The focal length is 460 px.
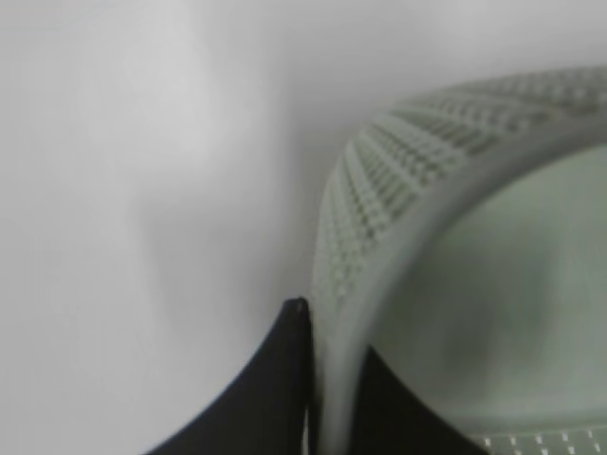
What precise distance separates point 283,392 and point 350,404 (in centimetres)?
1.1

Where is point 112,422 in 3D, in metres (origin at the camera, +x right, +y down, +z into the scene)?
(-0.090, 0.096, 0.217)

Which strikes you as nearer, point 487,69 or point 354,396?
point 354,396

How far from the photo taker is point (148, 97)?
0.172 meters

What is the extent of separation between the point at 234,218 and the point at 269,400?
0.119m

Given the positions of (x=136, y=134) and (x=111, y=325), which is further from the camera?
(x=111, y=325)

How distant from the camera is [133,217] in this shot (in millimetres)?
187

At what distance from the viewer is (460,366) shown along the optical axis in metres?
0.188

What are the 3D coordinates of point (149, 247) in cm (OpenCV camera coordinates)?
(-6.4, 1.4, 19.1)

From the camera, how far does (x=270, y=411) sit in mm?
71

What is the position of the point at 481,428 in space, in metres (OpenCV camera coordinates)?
(0.071, 0.087, 0.189)

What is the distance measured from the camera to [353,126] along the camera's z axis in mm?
176

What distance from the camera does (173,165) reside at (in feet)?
0.591

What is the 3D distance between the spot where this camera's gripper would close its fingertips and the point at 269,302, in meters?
0.081

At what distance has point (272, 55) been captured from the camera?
168 millimetres

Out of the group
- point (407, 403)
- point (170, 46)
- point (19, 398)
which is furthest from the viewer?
point (19, 398)

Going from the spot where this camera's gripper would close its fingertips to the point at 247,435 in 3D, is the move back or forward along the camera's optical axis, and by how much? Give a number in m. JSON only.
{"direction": "back", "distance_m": 0.056}

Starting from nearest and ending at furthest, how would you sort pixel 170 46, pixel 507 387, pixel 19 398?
pixel 170 46 < pixel 507 387 < pixel 19 398

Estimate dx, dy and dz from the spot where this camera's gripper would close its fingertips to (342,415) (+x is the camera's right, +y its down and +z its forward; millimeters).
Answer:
(3, -2, -50)

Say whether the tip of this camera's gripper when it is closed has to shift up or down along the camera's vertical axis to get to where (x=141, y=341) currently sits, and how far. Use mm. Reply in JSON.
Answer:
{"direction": "down", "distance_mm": 23}

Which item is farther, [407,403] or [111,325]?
[111,325]

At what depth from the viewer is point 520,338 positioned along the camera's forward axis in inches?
7.43

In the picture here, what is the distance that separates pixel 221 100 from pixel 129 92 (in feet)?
0.110

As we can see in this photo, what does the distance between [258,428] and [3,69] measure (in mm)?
167

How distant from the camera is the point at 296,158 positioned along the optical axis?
0.180 meters

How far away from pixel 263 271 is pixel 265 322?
2.4cm

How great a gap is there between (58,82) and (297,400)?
152 mm
